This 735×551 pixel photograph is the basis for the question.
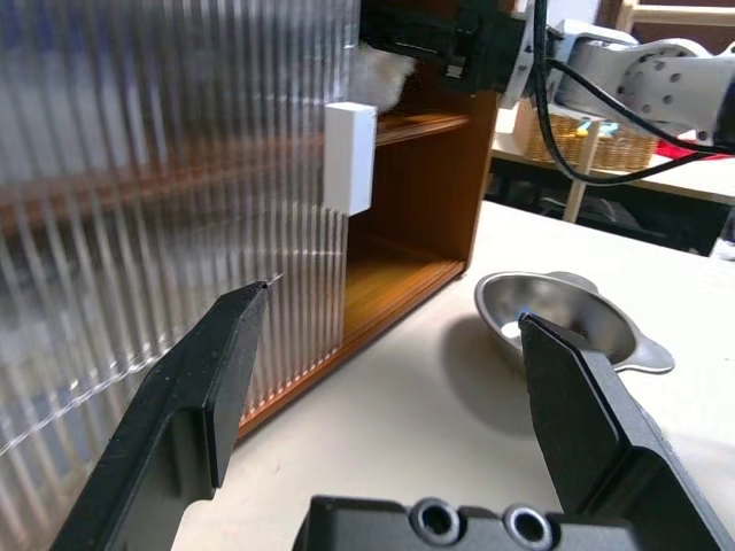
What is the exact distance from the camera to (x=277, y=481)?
25.9cm

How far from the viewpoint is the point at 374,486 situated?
261 millimetres

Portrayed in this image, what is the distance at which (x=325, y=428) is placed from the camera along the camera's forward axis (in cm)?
29.7

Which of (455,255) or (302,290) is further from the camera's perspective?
(455,255)

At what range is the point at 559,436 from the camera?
0.09 metres

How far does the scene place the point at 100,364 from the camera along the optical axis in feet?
0.60

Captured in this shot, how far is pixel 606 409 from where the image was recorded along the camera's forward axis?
7.4 centimetres

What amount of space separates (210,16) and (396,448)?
0.25 m

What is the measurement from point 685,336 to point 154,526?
49.1cm

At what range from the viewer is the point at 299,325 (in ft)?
0.93

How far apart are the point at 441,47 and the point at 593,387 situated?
278 mm

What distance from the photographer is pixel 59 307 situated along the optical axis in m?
0.16

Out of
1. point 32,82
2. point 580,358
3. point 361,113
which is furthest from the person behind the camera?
point 361,113

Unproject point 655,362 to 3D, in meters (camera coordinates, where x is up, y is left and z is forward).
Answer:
(-0.073, -0.244, 0.380)

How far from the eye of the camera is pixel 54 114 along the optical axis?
5.63 inches

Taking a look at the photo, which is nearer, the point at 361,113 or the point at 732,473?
the point at 361,113

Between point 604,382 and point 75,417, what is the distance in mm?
196

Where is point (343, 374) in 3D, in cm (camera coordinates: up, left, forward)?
(-7.5, 1.8, 34.5)

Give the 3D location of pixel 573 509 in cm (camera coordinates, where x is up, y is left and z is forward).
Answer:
(-4.2, -3.7, 8.0)

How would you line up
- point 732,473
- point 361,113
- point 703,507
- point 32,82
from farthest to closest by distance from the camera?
point 732,473
point 361,113
point 32,82
point 703,507

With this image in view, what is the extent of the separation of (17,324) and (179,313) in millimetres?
63

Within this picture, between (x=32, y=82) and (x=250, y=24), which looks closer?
(x=32, y=82)

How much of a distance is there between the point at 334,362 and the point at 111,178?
0.21 meters
